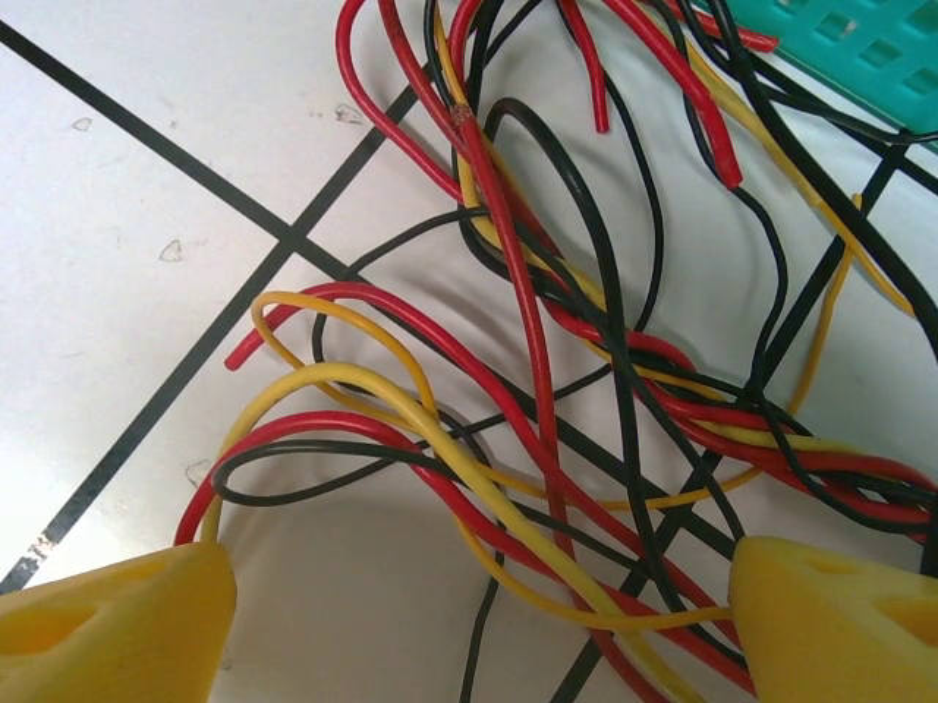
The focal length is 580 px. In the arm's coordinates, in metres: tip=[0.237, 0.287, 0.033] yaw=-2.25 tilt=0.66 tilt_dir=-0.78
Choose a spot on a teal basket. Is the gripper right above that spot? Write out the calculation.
Teal basket: at (871, 50)
Going straight down, the gripper lands at: (472, 552)
Error right in the image ≈ 0.086 m
Error up in the image ≈ 0.103 m
Image right, in the arm's axes = (cos(yaw), sin(yaw)) = (cos(-2.25), sin(-2.25)) = (-0.628, -0.778)
Image up, in the arm's axes = (-sin(yaw), cos(yaw)) = (0.778, -0.628)
Move = error right * image right + error up * image up = 0.086 * (-0.628, -0.778) + 0.103 * (0.778, -0.628) = (0.026, -0.132) m
Target = tip + move = (0.237, 0.287) + (0.026, -0.132) = (0.263, 0.155) m
Distance to move = sqrt(0.026^2 + (-0.132)^2) = 0.135 m
Lined up (within 0.02 m)? 0.135 >= 0.02, so no
